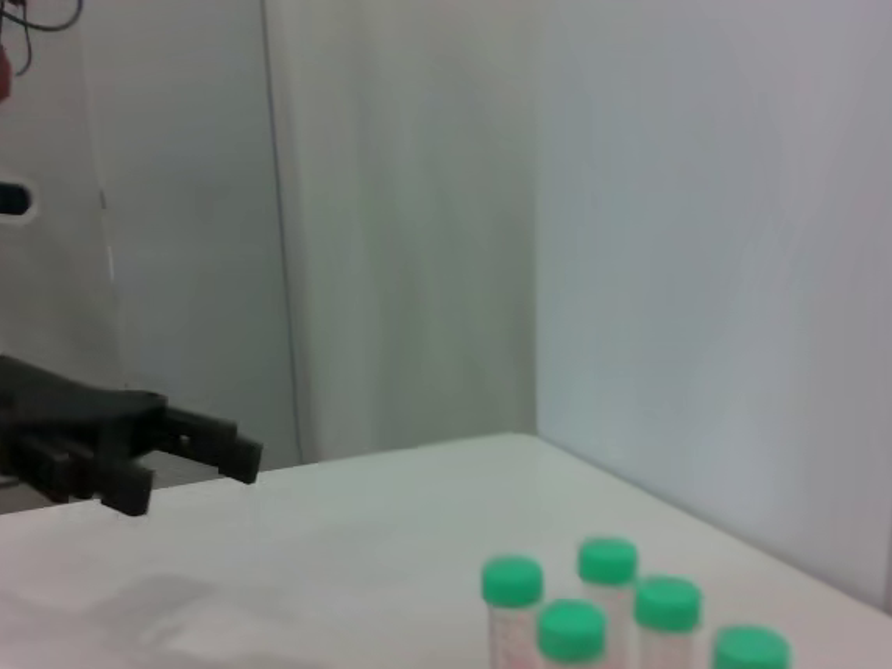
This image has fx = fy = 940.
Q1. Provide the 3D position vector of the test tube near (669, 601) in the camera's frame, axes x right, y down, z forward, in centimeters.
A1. (8.2, 7.6, 32.3)

